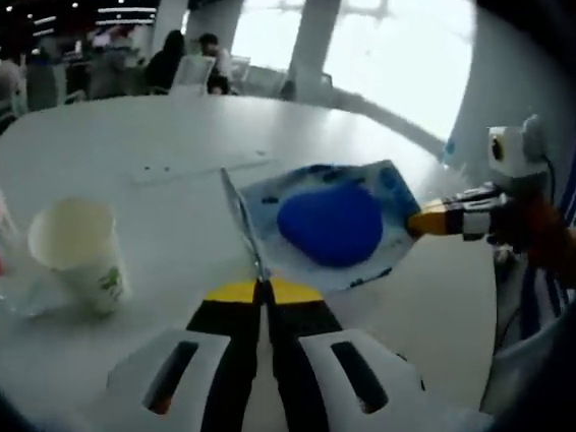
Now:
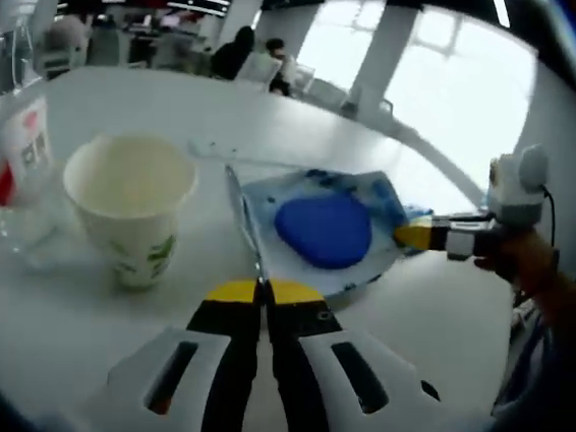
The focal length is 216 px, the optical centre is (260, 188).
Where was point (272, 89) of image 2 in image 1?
[211, 90]
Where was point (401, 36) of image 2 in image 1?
[331, 7]
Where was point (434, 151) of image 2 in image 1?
[382, 112]
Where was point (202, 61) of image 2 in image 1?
[137, 76]
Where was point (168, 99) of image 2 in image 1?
[104, 132]
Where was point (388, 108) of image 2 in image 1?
[327, 80]
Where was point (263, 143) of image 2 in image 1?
[194, 154]
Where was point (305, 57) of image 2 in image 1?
[238, 48]
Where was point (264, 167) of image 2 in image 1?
[196, 179]
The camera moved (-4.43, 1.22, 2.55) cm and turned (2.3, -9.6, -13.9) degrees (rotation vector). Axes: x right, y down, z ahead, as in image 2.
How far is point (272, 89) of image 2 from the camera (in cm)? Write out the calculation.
Match in image 1: (211, 90)
Lens distortion: too large to triangulate
Estimated depth ≈ 222.5 cm
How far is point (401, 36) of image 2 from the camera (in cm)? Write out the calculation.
Match in image 1: (331, 7)
Lens distortion: too large to triangulate
Estimated depth ≈ 178.2 cm
